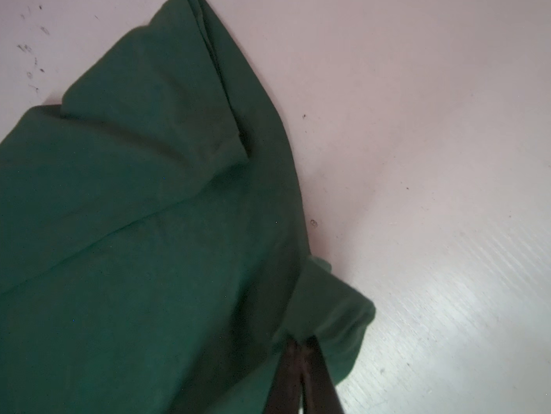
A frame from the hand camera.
Operator: Estimate the distance from the camera to the surface at (342,7). Report lengths in inches. Just the number.
Robot: 7.0
Operator: Distance of the surface at (342,7) relative to the surface at (504,264) (inches)? Just the number.
Robot: 7.6
Operator: Distance of the surface at (27,163) relative to the surface at (201,216) (inches)? Just the number.
Robot: 6.1
Operator: I'm trying to figure out how much farther back the surface at (100,304) is than the surface at (290,15). Any idea (inches)? Just the number.
Robot: 1.4
Operator: Measure the surface at (493,302) to the surface at (290,15), straight line. Report lengths in inches. Just the number.
Robot: 9.0
